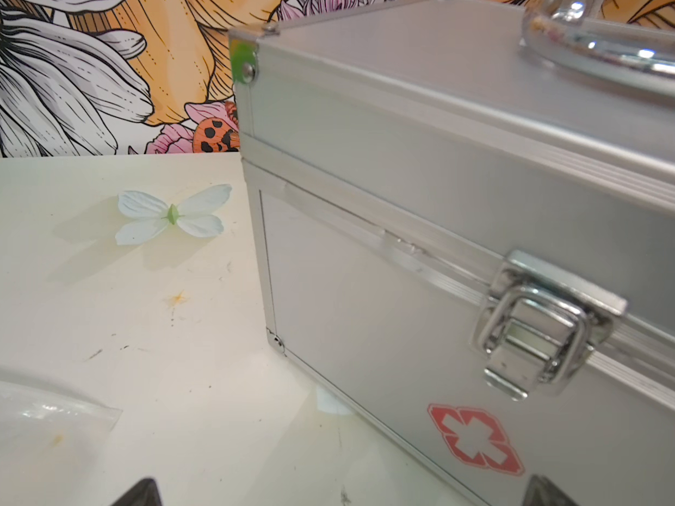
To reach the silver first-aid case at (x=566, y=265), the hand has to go right.
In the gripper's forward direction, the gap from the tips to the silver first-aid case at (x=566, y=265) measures 2.2 cm.
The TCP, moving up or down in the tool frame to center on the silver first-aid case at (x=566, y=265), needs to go 5.1 cm up.
